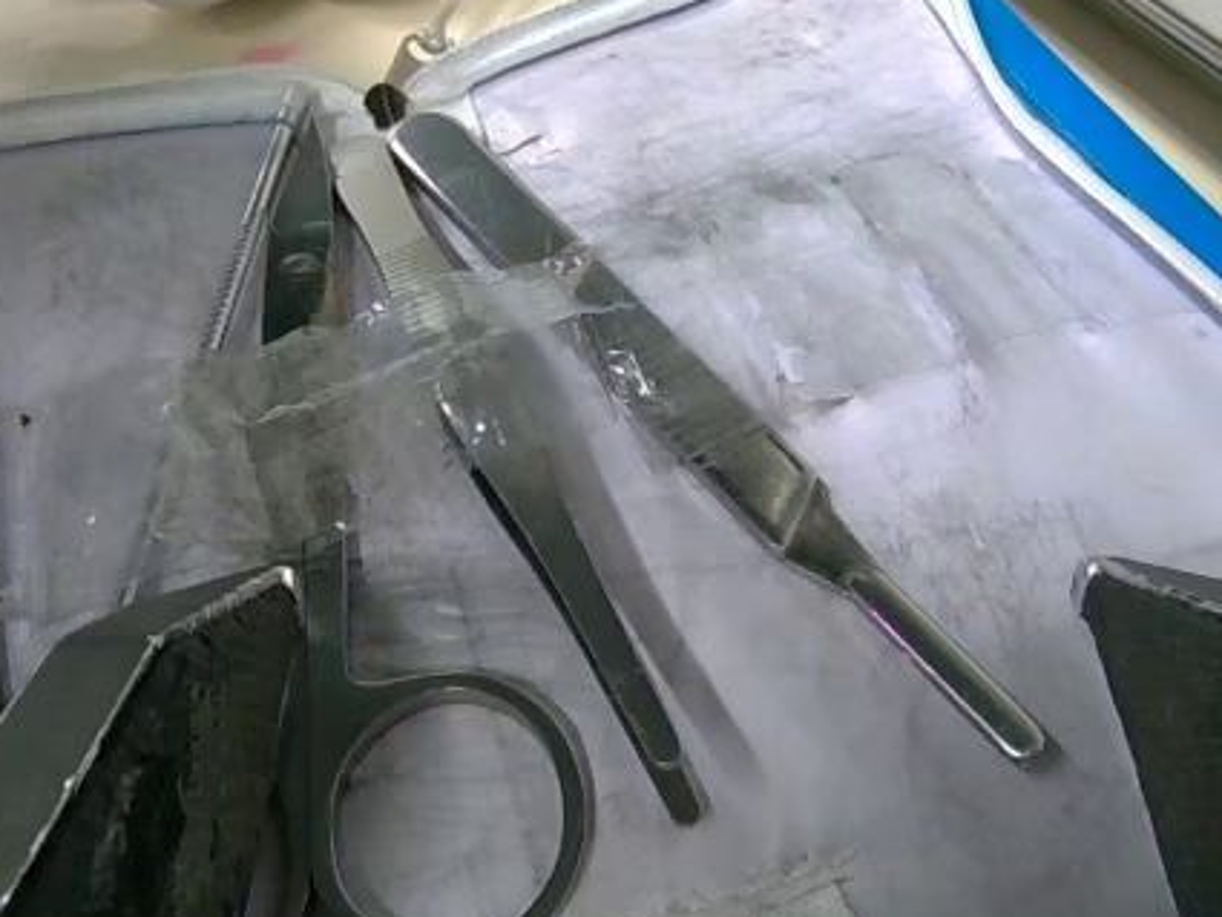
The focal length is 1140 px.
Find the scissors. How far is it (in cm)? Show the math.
Pixel: (343, 714)
Opposite edges: (273, 774), (591, 827)
Span in pixels = sqrt((591 - 273)^2 + (827 - 774)^2) = 322 px
Real span: about 2.7 cm
Distance from the camera = focal length * real span / span in pixels = 1140 * 2.7 / 322 = 9.6 cm
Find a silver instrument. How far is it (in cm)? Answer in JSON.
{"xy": [671, 392], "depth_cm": 12.1}
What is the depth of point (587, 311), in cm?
13.1
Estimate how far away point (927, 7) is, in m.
0.166
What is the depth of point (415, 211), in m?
0.150
